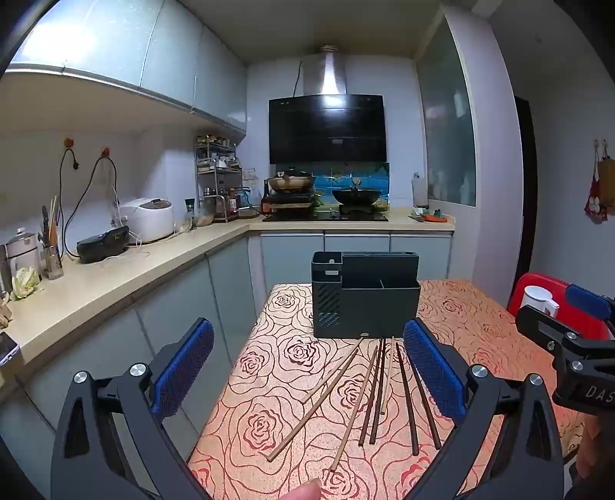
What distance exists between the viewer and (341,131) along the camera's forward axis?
1.519 metres

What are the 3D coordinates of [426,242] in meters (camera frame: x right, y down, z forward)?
(0.674, -0.071, 1.220)

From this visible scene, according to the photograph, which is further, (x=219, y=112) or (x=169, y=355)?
(x=219, y=112)

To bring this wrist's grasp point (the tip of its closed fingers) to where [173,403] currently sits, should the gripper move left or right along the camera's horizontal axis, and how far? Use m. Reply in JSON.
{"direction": "left", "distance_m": 0.049}

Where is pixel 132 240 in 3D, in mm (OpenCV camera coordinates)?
(-819, -68, 894)

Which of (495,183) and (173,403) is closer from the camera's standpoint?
(173,403)

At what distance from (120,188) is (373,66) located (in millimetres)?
2012

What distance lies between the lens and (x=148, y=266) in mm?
616

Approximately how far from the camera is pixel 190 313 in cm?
79.3

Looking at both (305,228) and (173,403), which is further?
(305,228)

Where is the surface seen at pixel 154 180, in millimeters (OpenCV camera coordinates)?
(-884, -435, 1121)

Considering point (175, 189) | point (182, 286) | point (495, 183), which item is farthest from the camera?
point (175, 189)

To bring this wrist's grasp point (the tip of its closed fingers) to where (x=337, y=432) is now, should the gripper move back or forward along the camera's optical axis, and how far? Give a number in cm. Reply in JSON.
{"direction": "forward", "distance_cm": 11.7}

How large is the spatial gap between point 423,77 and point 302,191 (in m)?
1.333

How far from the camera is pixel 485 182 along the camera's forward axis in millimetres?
830

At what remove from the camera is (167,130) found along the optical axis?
1054 mm

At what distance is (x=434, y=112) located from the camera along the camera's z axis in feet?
4.080

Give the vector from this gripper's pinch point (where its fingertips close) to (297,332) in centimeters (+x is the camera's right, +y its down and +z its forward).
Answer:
(-1.9, 13.2, 36.5)

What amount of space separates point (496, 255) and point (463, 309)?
678mm

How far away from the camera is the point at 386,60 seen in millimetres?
1368

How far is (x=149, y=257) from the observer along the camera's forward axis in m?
0.712

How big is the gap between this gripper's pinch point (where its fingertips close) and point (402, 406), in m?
0.277

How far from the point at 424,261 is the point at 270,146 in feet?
4.342

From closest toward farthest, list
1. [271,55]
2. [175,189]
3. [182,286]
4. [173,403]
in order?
[173,403]
[182,286]
[175,189]
[271,55]

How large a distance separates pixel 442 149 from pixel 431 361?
5.227ft

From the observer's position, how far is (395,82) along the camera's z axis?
1.425m

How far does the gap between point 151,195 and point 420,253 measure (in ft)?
5.258
